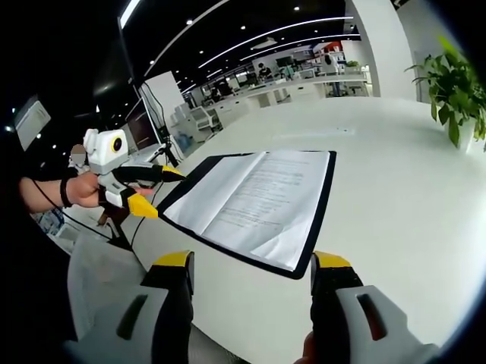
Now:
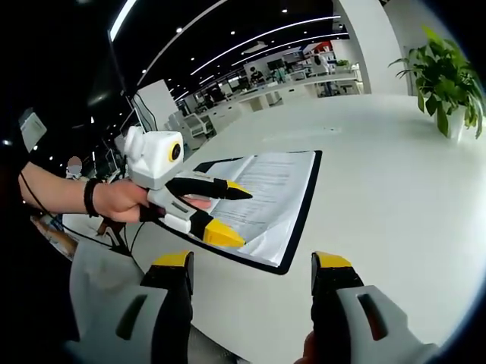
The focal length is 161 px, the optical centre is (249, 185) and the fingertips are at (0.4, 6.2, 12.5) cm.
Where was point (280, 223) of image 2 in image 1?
[296, 225]
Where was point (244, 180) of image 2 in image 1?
[255, 177]
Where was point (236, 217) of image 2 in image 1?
[248, 216]
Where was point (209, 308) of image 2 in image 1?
[211, 307]
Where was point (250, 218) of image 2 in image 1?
[263, 218]
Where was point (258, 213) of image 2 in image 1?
[272, 213]
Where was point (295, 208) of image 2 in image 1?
[310, 211]
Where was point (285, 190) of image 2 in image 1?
[299, 190]
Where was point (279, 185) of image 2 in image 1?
[292, 184]
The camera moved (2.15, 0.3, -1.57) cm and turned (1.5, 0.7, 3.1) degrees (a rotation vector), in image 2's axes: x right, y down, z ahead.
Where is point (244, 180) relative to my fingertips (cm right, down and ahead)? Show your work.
Same point in image 1: (255, 177)
Lens distortion: small
Without the rotation = (255, 177) rotated by (-1.5, -0.7, -3.1) degrees = (253, 181)
Shift in x = 253 − 244 = 9 px, too small to triangulate
Depth ≈ 38.3 cm
Right of the camera = (x − centre x) × depth / focal length = (244 − 249) × 38.3 / 161 = -1.2 cm
Down from the camera = (y − centre y) × depth / focal length = (180 − 185) × 38.3 / 161 = -1.2 cm
Offset = (right, down, depth) − fingertips = (-1.2, -1.2, 38.3) − (0.4, 6.2, 12.5) = (-1.6, -7.4, 25.8) cm
Would the fingertips close on that exact spot? no
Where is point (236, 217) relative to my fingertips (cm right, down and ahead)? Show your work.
Same point in image 1: (248, 216)
Lens distortion: small
Without the rotation = (248, 216) rotated by (-1.5, -0.7, -3.1) degrees = (248, 220)
Shift in x = 248 − 236 = 12 px
Pixels from centre = 248 − 249 = -1 px
Depth = (focal length × move right − pixels from centre × move ahead) / shift = (161 × 2.15 − (-1) × (-1.57)) / 12 = (346.15 − 1.57) / 12 = 344.58 / 12 = 28.7 cm
Right of the camera = (x − centre x) × depth / focal length = (236 − 249) × 28.7 / 161 = -2.3 cm
Down from the camera = (y − centre y) × depth / focal length = (217 − 185) × 28.7 / 161 = 5.7 cm
Offset = (right, down, depth) − fingertips = (-2.3, 5.7, 28.7) − (0.4, 6.2, 12.5) = (-2.7, -0.5, 16.2) cm
Would the fingertips close on that exact spot? no
